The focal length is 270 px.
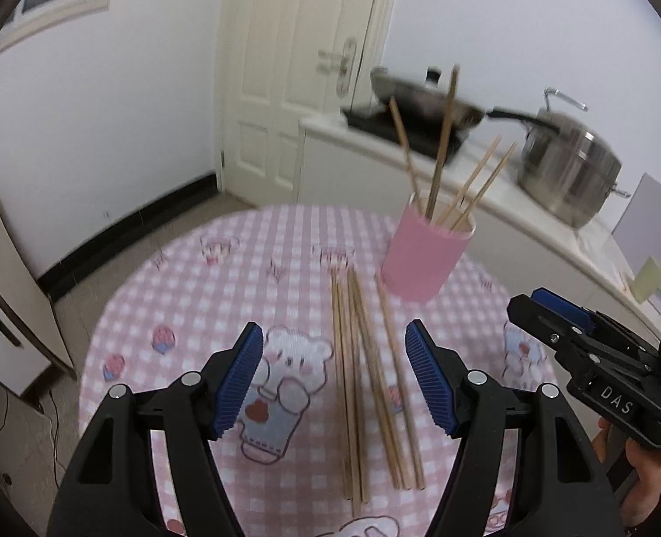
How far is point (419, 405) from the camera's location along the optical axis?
0.224 m

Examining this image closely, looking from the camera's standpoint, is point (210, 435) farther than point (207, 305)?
No

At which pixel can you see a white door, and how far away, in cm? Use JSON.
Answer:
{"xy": [297, 88], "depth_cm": 100.0}

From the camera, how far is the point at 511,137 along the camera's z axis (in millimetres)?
680

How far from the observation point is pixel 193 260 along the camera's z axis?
307 mm

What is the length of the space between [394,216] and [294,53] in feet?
3.055

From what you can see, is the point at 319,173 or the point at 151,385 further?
the point at 319,173

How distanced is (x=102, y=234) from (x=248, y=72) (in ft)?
3.805

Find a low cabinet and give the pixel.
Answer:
[8,302]

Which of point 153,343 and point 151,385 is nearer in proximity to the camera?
point 151,385

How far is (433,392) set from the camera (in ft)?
0.278

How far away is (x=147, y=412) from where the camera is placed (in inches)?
2.41

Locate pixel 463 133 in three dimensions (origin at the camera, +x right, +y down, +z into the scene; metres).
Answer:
(0.375, -0.377, 0.628)

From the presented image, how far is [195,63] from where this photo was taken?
1.006 m

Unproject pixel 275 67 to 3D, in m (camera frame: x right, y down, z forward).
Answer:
(-0.262, -0.926, 0.980)

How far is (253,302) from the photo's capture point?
28.1cm

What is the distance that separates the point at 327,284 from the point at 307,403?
0.473 feet

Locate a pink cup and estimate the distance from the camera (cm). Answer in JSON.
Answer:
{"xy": [426, 258], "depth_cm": 26.6}

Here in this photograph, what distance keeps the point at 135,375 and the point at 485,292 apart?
1.455 feet

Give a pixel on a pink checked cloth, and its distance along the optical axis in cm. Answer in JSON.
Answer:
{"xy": [227, 302], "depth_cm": 27.5}

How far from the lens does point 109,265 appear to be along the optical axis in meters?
1.068
